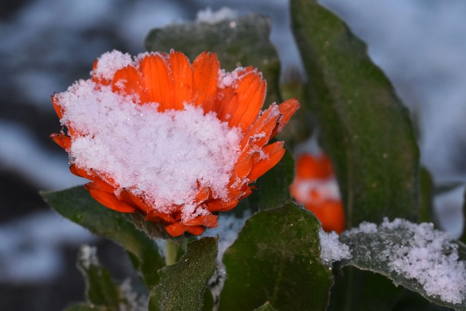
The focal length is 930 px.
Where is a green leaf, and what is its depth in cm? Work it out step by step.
Pixel: (225, 45)
Opposite edges: (151, 30), (277, 57)
Size in the image = sqrt((277 - 151)**2 + (57 - 30)**2) = 129 px
Actual size ~ 3.5 cm
Depth = focal length * actual size / size in the image = 930 * 3.5 / 129 = 25.2 cm
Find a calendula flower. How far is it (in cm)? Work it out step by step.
Pixel: (170, 135)
Opposite edges: (53, 135), (283, 146)
Size in the image = sqrt((283 - 53)**2 + (146 - 135)**2) = 230 px
Actual size ~ 4.6 cm
Depth = focal length * actual size / size in the image = 930 * 4.6 / 230 = 18.6 cm
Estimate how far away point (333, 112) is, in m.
0.253
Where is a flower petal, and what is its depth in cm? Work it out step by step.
Pixel: (243, 99)
Opposite edges: (229, 124), (257, 71)
Size in the image = sqrt((257 - 229)**2 + (124 - 71)**2) = 60 px
Actual size ~ 1.2 cm
Depth = focal length * actual size / size in the image = 930 * 1.2 / 60 = 18.6 cm
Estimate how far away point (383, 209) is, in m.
0.248
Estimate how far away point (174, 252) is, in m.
0.200
